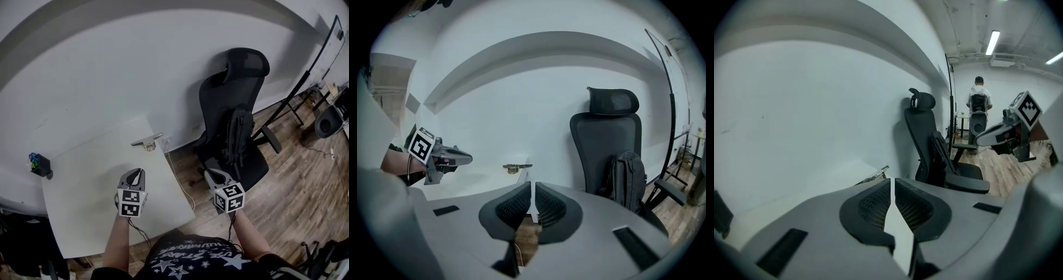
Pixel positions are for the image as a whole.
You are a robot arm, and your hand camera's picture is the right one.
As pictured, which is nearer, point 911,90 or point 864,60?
point 864,60

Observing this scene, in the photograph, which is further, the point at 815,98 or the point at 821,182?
the point at 821,182

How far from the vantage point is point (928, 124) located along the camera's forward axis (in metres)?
0.768

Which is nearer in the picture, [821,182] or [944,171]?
[821,182]

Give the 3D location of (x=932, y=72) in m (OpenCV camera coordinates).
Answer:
(0.616, -0.952, 0.974)

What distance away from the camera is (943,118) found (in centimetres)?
210.6

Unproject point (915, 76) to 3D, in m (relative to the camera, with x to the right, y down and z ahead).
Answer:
(0.290, -0.691, 0.809)

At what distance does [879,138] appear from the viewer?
22.18 inches

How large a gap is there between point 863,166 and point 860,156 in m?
0.062

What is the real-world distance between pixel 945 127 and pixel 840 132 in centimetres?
291.6

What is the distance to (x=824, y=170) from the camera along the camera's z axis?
0.342 metres

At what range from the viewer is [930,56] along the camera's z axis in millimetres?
710

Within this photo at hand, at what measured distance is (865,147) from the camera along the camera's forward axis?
0.498 metres

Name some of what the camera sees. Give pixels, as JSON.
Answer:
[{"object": "person", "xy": [979, 89]}]

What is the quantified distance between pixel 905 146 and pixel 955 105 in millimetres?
2103

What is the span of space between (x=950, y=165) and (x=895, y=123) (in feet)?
1.994

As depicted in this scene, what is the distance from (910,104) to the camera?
0.770 m

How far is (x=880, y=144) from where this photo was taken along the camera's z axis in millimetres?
577
